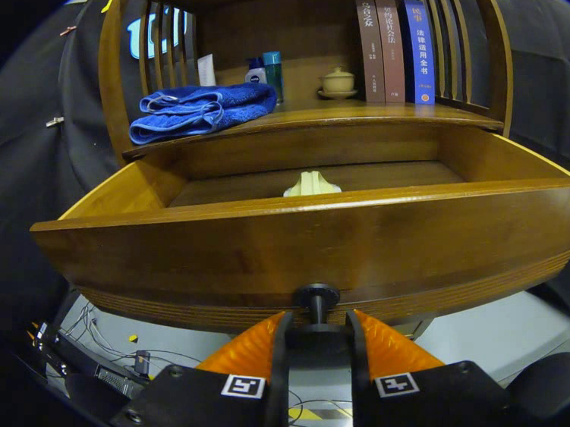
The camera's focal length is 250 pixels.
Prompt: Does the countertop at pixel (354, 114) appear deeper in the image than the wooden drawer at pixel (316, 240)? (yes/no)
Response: Yes

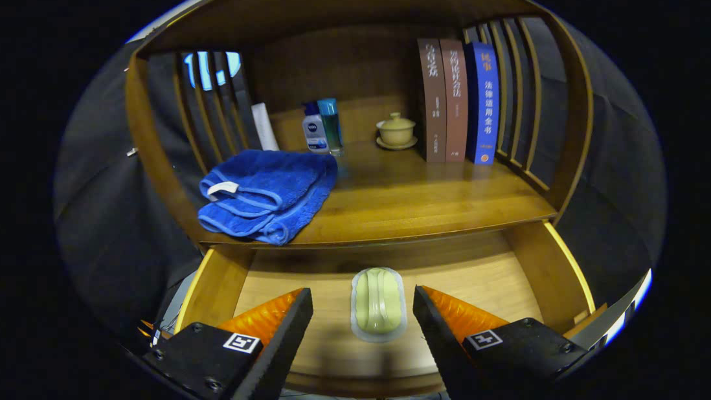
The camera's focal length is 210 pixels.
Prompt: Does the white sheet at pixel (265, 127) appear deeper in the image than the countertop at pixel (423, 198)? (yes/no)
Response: Yes

